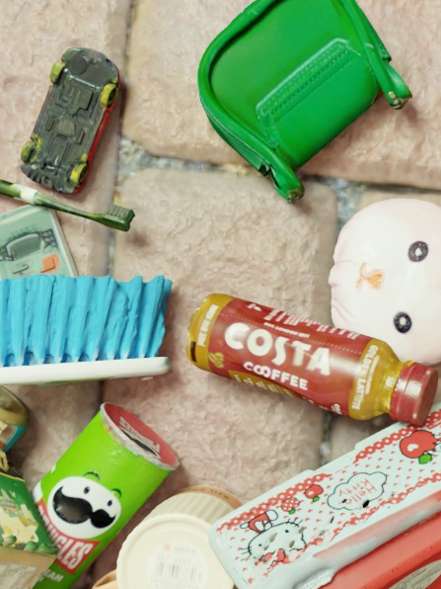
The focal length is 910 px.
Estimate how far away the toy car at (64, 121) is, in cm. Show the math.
Endpoints: (97, 50), (46, 187)
Physical span ≈ 10.7 cm
Span in pixels = √((97 − 46)² + (187 − 50)²) = 146 px
Depth = focal length × physical span / span in pixels = 910 × 10.7 / 146 = 66.7 cm
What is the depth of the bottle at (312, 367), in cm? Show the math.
Endpoints: (189, 324), (434, 400)
Physical span ≈ 17.7 cm
Span in pixels = √((434 − 189)² + (400 − 324)²) = 257 px
Depth = focal length × physical span / span in pixels = 910 × 17.7 / 257 = 62.7 cm
